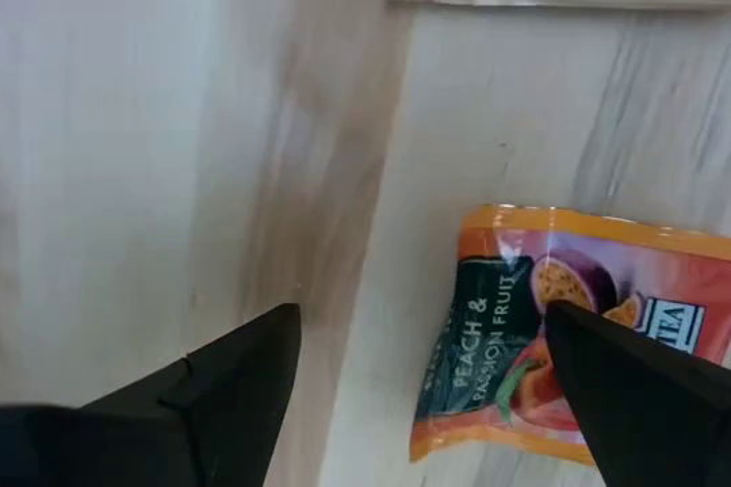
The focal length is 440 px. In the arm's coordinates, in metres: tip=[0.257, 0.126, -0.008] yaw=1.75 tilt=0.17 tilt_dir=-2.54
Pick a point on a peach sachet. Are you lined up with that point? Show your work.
Peach sachet: pixel (493, 336)
Going straight down, the gripper lands at: (427, 324)
Error right in the image ≈ 0.016 m
Error up in the image ≈ -0.002 m
Image right, in the arm's axes = (cos(yaw), sin(yaw)) = (cos(1.75), sin(1.75)) = (-0.178, 0.984)
Image up, in the arm's axes = (-sin(yaw), cos(yaw)) = (-0.984, -0.178)
Move = error right × image right + error up × image up = 0.016 × (-0.178, 0.984) + (-0.002) × (-0.984, -0.178) = (-0.001, 0.016) m
Goal = tip + move = (0.257, 0.126) + (-0.001, 0.016) = (0.256, 0.142) m
Distance to move = √((-0.001)² + 0.016²) = 0.016 m
Lined up (within 0.02 m)? 0.016 < 0.02, so yes
